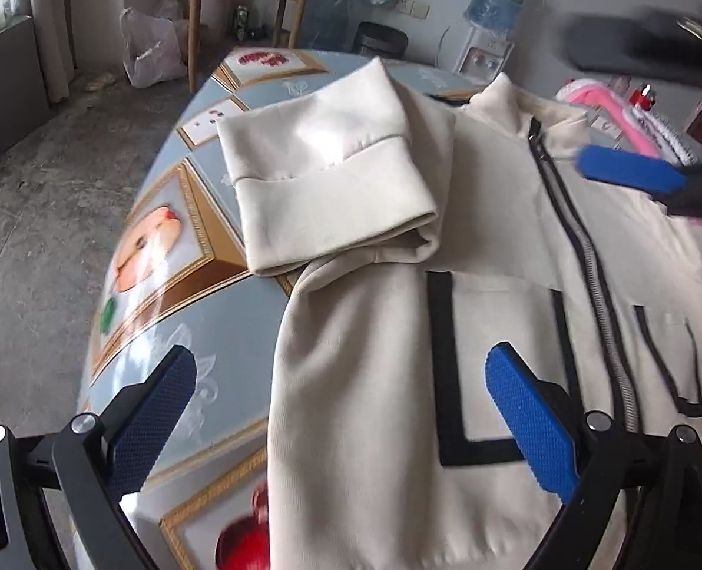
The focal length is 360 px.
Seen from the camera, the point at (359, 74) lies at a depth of 28.1 centimetres.
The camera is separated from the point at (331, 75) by 37.4 centimetres.
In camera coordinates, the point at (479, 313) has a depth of 21.9 centimetres.
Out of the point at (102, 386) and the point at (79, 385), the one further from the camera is the point at (79, 385).
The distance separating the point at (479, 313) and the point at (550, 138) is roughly 32.9 centimetres.
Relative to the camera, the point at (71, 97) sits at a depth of 90.9 centimetres.
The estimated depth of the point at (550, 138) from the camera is 39.6 centimetres.
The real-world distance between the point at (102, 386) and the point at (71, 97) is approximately 138.5 centimetres.
